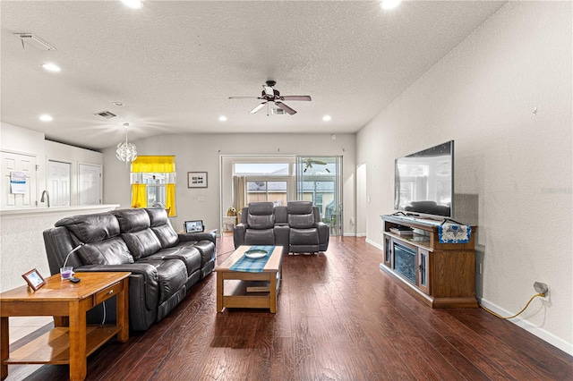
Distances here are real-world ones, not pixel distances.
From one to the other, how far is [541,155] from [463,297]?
1459 mm

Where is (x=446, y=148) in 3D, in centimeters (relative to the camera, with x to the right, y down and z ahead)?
(159, -41, 294)

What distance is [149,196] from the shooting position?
7.93 m

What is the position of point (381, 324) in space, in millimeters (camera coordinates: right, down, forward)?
(802, 1126, 2488)

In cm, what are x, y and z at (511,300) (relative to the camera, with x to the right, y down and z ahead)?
(191, 94, 250)

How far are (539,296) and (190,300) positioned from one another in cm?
306

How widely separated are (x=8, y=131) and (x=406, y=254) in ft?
23.3

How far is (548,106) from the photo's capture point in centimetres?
219

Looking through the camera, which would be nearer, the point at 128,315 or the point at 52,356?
the point at 52,356

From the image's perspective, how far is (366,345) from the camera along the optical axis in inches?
83.8

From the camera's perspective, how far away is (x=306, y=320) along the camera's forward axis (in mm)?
2559

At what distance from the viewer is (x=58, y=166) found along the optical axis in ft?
22.0

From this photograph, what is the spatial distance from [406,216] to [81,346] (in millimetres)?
3483

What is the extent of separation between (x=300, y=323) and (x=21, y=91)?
16.5 ft

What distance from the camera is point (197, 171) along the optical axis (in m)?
7.78

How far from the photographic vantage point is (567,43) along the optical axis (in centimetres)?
204

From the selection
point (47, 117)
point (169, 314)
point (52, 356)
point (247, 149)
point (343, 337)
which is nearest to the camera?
point (52, 356)

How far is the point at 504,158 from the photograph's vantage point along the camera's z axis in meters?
2.61

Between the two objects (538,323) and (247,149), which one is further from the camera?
(247,149)

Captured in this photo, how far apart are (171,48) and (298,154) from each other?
4.85m

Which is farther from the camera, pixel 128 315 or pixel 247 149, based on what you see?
pixel 247 149

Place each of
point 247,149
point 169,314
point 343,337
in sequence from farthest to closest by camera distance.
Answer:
1. point 247,149
2. point 169,314
3. point 343,337

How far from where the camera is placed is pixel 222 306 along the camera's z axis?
9.06 ft
